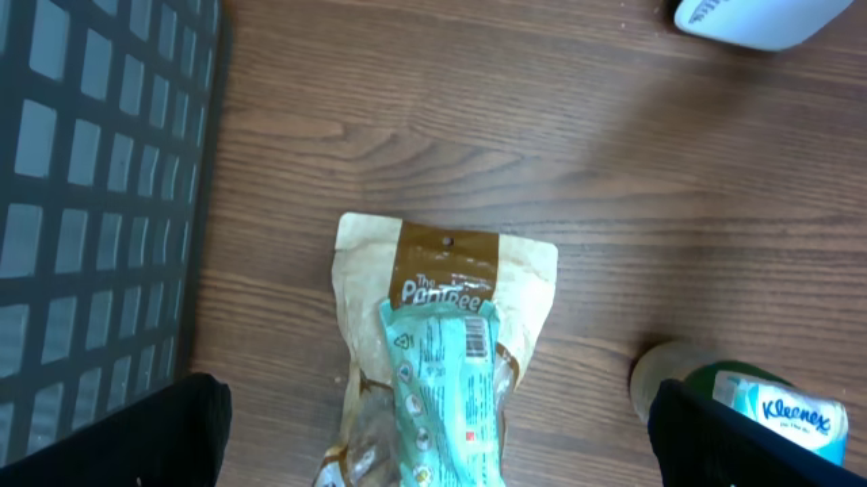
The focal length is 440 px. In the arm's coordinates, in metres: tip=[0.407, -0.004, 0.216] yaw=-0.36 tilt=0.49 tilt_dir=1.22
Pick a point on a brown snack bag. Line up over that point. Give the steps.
Brown snack bag: at (447, 292)
Going straight down, the gripper lands at: (434, 309)
Gap right in the picture ≈ 0.008 m
Gap up in the picture ≈ 0.010 m
Picture right, in the arm's axes = (cos(yaw), sin(yaw)) = (cos(-0.36), sin(-0.36)) = (0.936, -0.352)
Picture up, in the arm's axes = (-sin(yaw), cos(yaw)) = (0.352, 0.936)
Move = gap right · picture right + gap up · picture up = 0.008 · (0.936, -0.352) + 0.010 · (0.352, 0.936) = (0.011, 0.007) m
New position = tip + move = (0.407, -0.004) + (0.011, 0.007) = (0.418, 0.003) m
Length of the move = √(0.011² + 0.007²) = 0.013 m
Already lined up (within 0.02 m)? 0.013 < 0.02, so yes
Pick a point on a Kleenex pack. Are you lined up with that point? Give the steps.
Kleenex pack: at (778, 405)
Going straight down, the gripper lands at: (434, 309)
Gap right in the picture ≈ 0.161 m
Gap up in the picture ≈ -0.035 m
Picture right, in the arm's axes = (cos(yaw), sin(yaw)) = (cos(-0.36), sin(-0.36)) = (0.936, -0.352)
Picture up, in the arm's axes = (-sin(yaw), cos(yaw)) = (0.352, 0.936)
Move = gap right · picture right + gap up · picture up = 0.161 · (0.936, -0.352) + (-0.035) · (0.352, 0.936) = (0.138, -0.089) m
New position = tip + move = (0.407, -0.004) + (0.138, -0.089) = (0.545, -0.093) m
Length of the move = √(0.138² + (-0.089)²) = 0.164 m
Lined up (within 0.02 m)? 0.164 ≥ 0.02, so no
